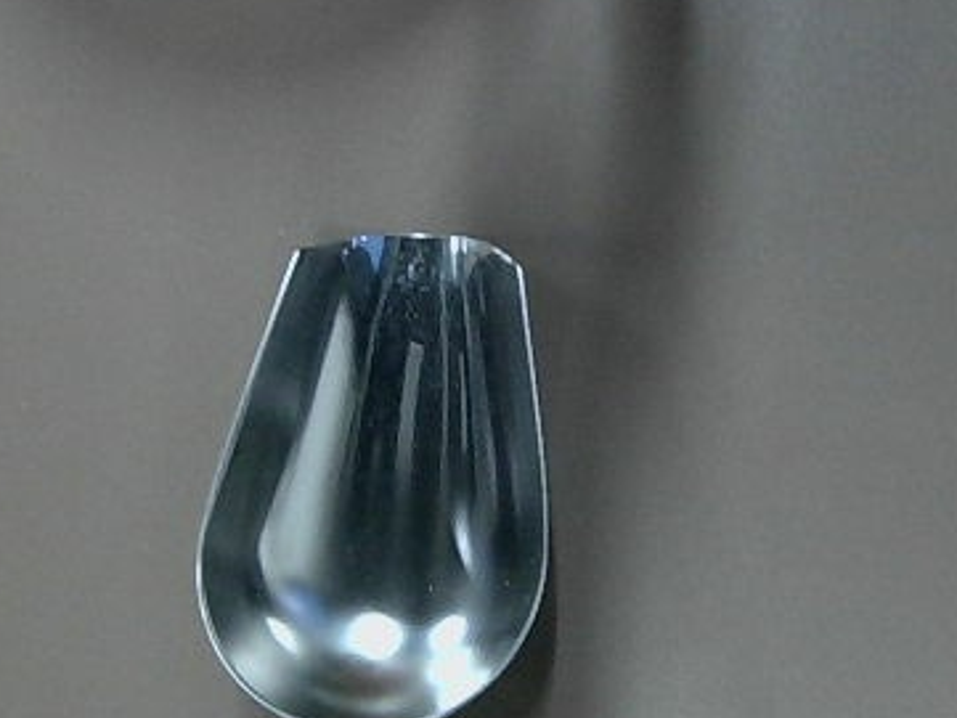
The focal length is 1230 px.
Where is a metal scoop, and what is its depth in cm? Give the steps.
Location: (372, 555)
Edge pixels: (208, 627), (528, 627)
Size in pixels = 528 - 208 = 320 px
Real size: about 8.7 cm
Distance from the camera = focal length * real size / size in pixels = 1230 * 8.7 / 320 = 33.4 cm
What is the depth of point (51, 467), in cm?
38.7
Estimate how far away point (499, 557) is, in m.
0.345
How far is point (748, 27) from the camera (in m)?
0.373
